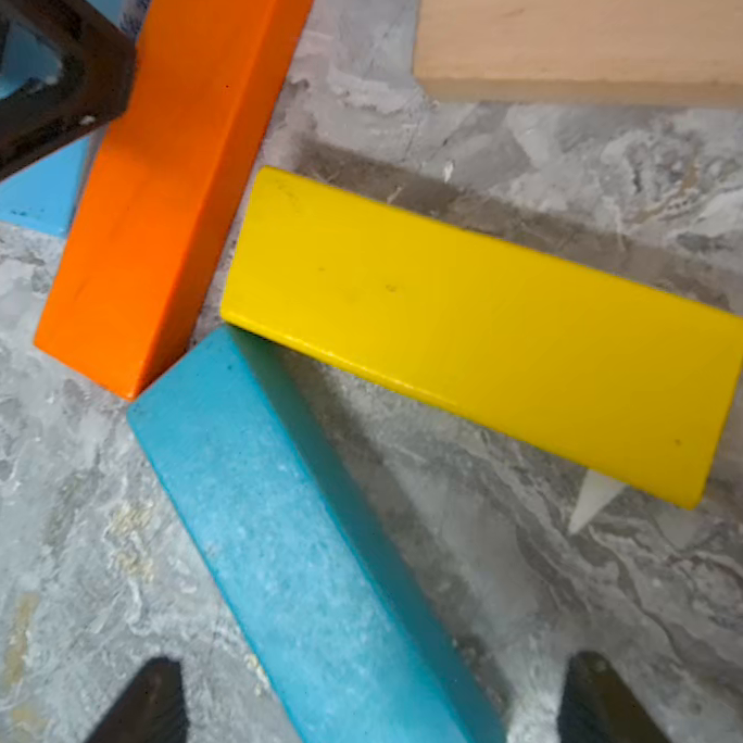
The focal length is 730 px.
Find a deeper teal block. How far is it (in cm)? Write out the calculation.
Position in the image: (395, 720)
Endpoints: (240, 626), (387, 538)
Span in pixels = √((387 - 240)² + (626 - 538)²) = 171 px
Actual span ≈ 3.2 cm
Distance = focal length × actual span / span in pixels = 730 × 3.2 / 171 = 13.7 cm
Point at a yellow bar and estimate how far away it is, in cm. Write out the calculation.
Position in the image: (563, 354)
Endpoints: (235, 256), (725, 416)
Span in pixels = √((725 - 235)² + (416 - 256)²) = 515 px
Actual span ≈ 9.0 cm
Distance = focal length × actual span / span in pixels = 730 × 9.0 / 515 = 12.8 cm
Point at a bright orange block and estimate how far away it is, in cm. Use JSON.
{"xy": [229, 10], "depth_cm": 14.9}
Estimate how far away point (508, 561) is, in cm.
13.8
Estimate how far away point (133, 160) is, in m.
0.154
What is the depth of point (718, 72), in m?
0.119
